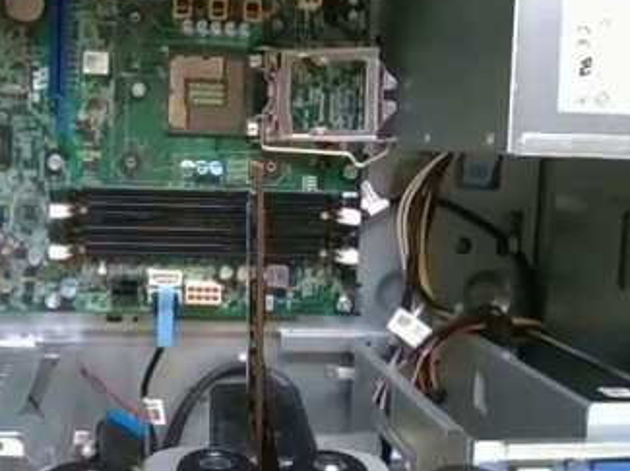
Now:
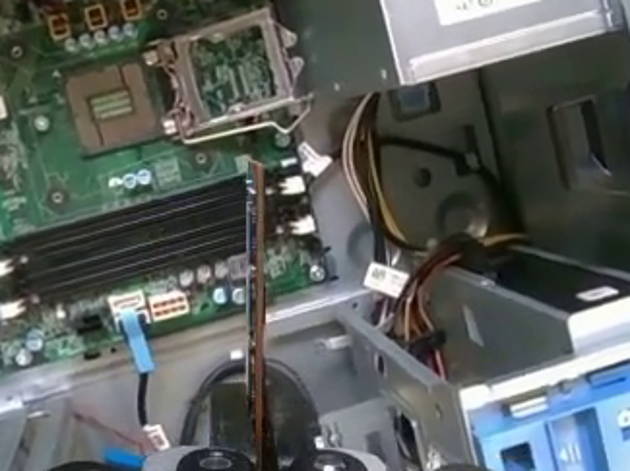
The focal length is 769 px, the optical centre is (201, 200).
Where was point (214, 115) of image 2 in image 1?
[296, 130]
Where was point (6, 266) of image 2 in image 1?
[67, 211]
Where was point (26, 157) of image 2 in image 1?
[113, 117]
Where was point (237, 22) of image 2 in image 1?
[345, 52]
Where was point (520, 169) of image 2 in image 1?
[557, 264]
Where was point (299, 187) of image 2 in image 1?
[354, 219]
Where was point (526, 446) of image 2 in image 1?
out of view
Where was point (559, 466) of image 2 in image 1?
out of view
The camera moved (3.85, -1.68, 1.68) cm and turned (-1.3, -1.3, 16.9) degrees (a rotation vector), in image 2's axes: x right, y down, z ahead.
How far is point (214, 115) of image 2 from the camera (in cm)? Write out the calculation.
Match in image 1: (296, 130)
Lens distortion: small
Without the rotation = (296, 130) rotated by (1.3, 1.3, -16.9) degrees = (287, 85)
Parallax in x = 287 - 214 = 73 px
Pixels from centre = 287 - 201 = 86 px
Depth = (focal length × move right - pixels from centre × move ahead) / parallax = (769 × 3.85 - 86 × 1.68) / 73 = (2960.65 - 144.48) / 73 = 2816.17 / 73 = 38.6 cm
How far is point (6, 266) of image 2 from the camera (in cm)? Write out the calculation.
Match in image 1: (67, 211)
Lens distortion: small
Without the rotation = (67, 211) rotated by (1.3, 1.3, -16.9) degrees = (91, 230)
Parallax in x = 91 - 6 = 85 px
Pixels from centre = 91 - 201 = -110 px
Depth = (focal length × move right - pixels from centre × move ahead) / parallax = (769 × 3.85 - (-110) × 1.68) / 85 = (2960.65 - (-184.8)) / 85 = 3145.45 / 85 = 37.0 cm
